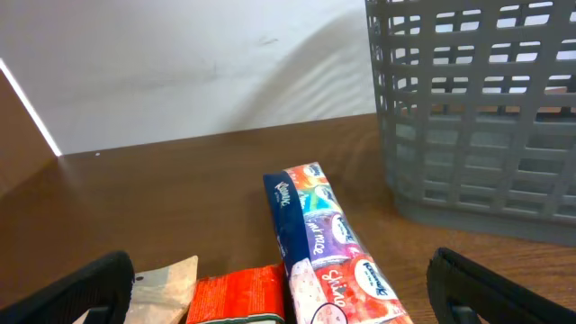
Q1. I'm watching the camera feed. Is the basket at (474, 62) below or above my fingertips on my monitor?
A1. above

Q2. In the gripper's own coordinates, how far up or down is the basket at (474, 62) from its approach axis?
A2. up 1.8in

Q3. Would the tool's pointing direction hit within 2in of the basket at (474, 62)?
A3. no

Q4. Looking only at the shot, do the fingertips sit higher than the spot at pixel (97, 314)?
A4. yes

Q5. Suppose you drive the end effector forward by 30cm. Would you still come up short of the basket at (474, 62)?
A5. no

